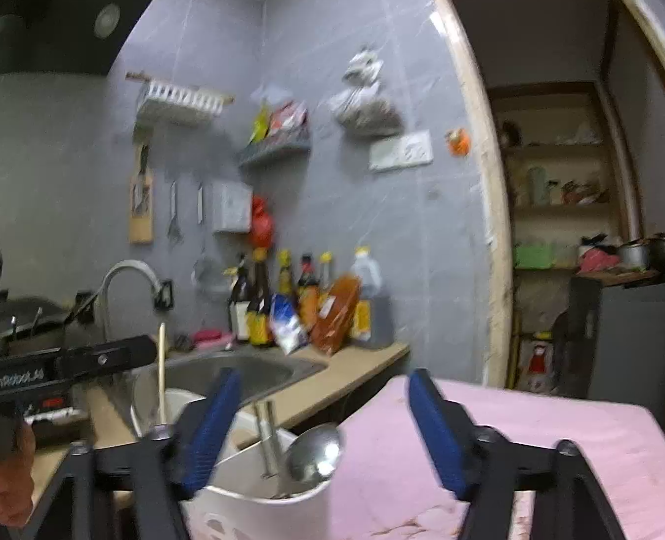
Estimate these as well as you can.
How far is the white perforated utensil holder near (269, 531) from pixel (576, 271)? About 197.1 cm apart.
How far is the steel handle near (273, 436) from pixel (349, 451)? About 19.5 cm apart.
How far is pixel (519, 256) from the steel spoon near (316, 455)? About 179.8 cm apart.
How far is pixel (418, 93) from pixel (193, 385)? About 98.0 cm apart.
